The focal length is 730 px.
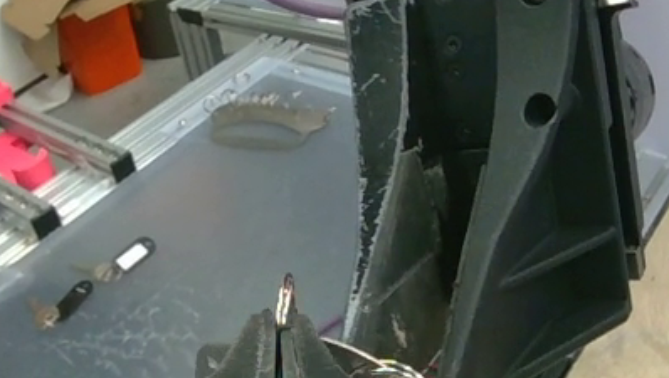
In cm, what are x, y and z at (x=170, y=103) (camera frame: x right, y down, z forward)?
(-21.5, -11.2, 93.8)

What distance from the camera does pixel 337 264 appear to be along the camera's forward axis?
0.67 meters

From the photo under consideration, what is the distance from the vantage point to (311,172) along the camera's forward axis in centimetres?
78.4

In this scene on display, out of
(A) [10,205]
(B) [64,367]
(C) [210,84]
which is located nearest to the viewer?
(B) [64,367]

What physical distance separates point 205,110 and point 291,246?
295 mm

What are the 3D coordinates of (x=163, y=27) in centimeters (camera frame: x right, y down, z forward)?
(-64.2, -60.3, 266.8)

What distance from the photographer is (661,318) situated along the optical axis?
23.03 inches

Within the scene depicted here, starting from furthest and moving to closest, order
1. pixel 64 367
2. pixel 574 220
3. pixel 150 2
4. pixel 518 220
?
1. pixel 150 2
2. pixel 64 367
3. pixel 574 220
4. pixel 518 220

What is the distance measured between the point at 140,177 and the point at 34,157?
0.490 feet

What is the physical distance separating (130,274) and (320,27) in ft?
1.74

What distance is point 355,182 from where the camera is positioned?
75.9cm

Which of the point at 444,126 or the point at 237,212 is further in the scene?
the point at 237,212

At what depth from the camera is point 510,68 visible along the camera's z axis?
0.19 meters

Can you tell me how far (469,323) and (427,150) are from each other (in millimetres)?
63

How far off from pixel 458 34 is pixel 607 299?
8.6cm

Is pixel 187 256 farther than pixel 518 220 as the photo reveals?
Yes

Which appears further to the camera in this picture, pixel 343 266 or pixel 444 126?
pixel 343 266

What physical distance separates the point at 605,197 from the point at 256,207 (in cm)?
56.9

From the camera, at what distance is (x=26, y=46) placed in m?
2.56

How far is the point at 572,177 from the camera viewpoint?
203 millimetres

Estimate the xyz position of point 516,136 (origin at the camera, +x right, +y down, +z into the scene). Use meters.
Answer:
(0.045, -0.013, 0.186)

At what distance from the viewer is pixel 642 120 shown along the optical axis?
278mm

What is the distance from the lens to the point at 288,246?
2.292 feet
